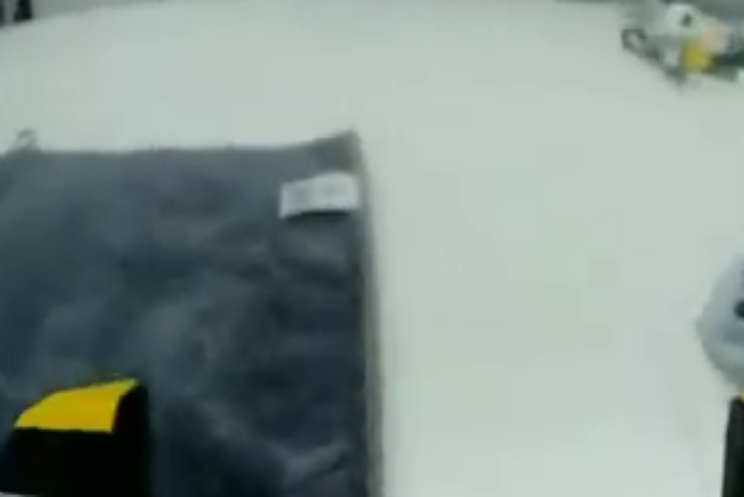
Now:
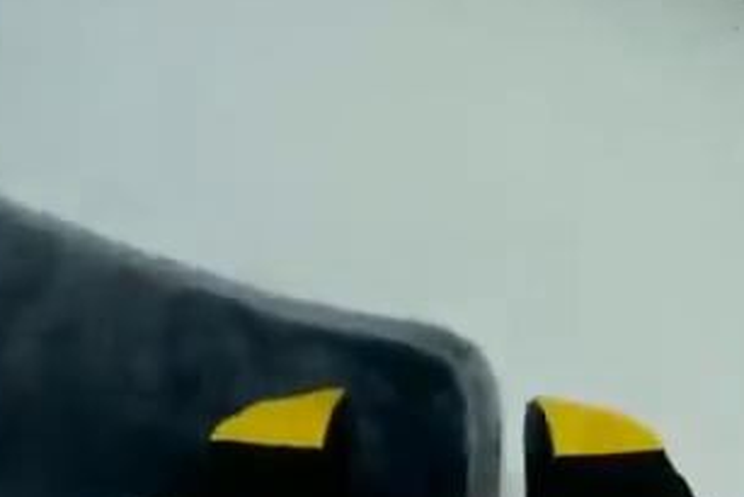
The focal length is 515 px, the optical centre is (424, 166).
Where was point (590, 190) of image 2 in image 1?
[404, 101]
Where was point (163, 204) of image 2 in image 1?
[208, 134]
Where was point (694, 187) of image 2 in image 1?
[467, 93]
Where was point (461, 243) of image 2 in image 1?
[343, 123]
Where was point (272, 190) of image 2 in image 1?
[256, 122]
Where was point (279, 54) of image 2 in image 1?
[240, 82]
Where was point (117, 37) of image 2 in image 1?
[142, 91]
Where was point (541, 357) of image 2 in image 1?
[381, 145]
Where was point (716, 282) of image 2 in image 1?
[473, 119]
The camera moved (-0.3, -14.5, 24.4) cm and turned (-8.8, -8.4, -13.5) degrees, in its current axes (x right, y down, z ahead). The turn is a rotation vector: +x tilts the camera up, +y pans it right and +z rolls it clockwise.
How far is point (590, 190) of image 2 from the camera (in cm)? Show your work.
Same point in image 1: (404, 101)
Lens distortion: small
Corrected for the turn = (404, 101) rotated by (8.8, 8.4, 13.5) degrees = (506, 24)
Parallax in y = 24 - 190 = -166 px
Pixels from centre = 24 - 166 = -142 px
Depth = (focal length * move down - pixels from centre * move ahead) / parallax = (515 * (-14.5) - (-142) * 24.4) / (-166) = (-7467.5 - (-3464.8)) / (-166) = -4002.7 / (-166) = 24.1 cm
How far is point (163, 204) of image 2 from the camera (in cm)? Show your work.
Same point in image 1: (208, 134)
Lens distortion: too large to triangulate
Estimated depth: about 18.8 cm
